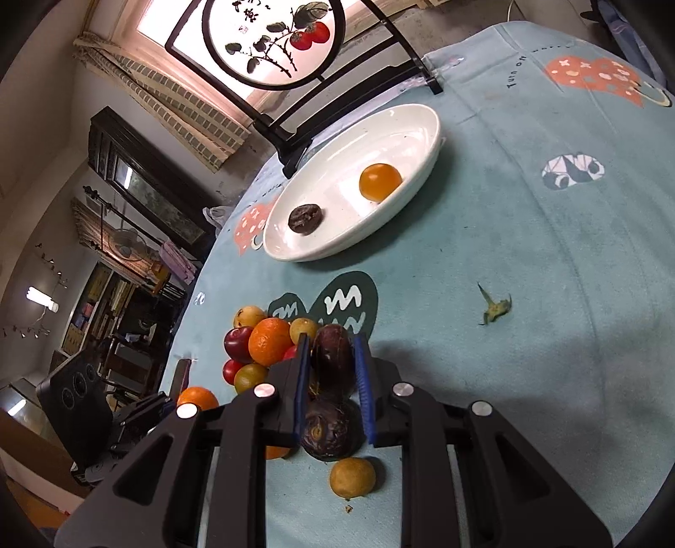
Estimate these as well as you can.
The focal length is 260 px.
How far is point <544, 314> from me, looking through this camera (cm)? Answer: 10.0 cm
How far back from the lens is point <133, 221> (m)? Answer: 1.741 m
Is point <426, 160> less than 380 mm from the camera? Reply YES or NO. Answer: YES
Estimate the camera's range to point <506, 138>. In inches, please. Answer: 6.4 in
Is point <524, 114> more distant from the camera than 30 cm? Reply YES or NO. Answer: NO
